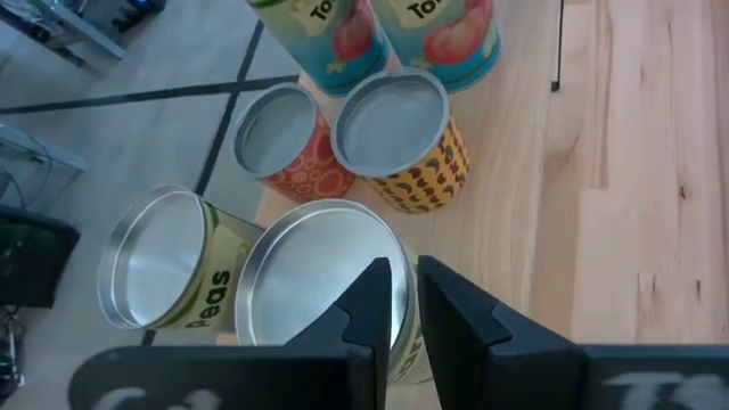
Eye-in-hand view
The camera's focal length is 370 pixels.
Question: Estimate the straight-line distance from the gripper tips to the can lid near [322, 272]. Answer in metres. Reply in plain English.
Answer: Distance from the claw tips to the can lid near [322, 272] is estimated at 0.036 metres.

